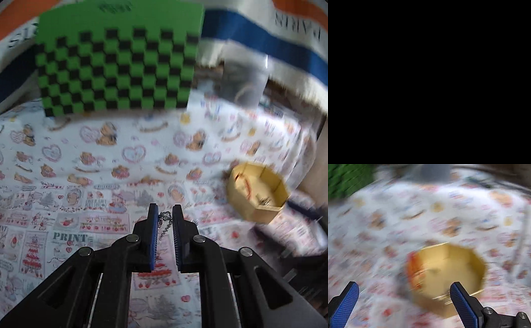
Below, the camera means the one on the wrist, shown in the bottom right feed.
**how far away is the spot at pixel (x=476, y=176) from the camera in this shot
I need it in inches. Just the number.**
10.2

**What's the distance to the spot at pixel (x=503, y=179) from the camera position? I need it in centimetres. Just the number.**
24.1

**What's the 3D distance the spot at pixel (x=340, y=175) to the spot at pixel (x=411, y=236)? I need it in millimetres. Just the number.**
164

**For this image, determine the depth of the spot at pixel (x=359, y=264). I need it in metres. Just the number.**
0.242

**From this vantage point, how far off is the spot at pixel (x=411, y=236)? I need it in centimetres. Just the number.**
23.9

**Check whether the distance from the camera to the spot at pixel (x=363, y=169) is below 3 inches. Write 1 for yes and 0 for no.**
0

